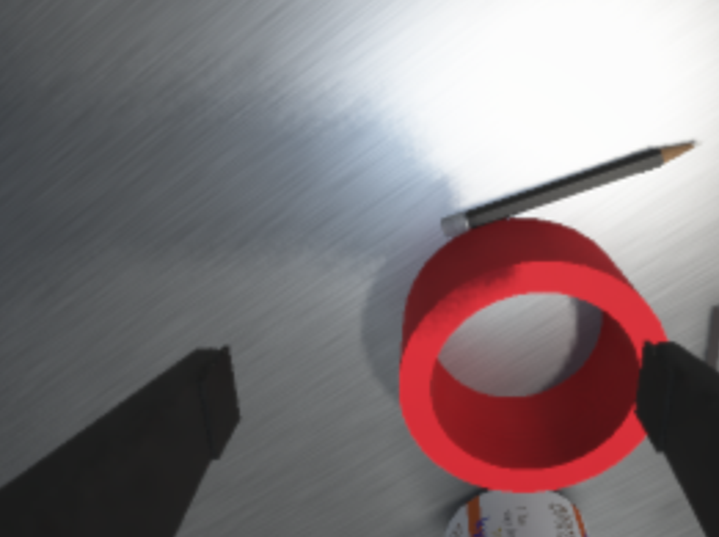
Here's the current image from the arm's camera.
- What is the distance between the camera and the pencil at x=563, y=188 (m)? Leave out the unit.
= 0.210
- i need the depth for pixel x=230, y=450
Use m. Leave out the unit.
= 0.284
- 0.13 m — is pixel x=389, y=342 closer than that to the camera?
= No
